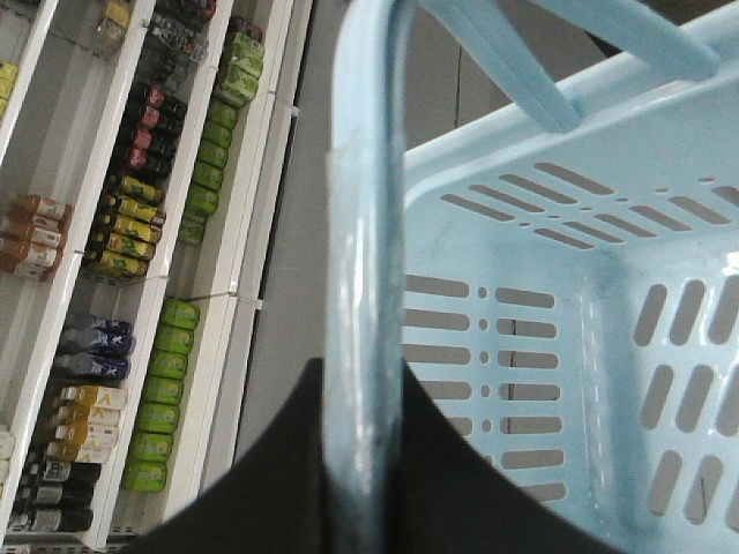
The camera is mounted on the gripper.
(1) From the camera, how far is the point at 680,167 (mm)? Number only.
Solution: 210
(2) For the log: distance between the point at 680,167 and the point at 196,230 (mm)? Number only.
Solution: 2413
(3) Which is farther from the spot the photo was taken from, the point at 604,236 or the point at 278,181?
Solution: point at 278,181
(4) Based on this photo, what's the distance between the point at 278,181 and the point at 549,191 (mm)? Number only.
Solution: 2256
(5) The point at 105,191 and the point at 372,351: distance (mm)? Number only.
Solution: 2272
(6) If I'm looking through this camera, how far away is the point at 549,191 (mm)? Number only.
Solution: 239
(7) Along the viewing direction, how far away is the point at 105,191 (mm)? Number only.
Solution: 2138
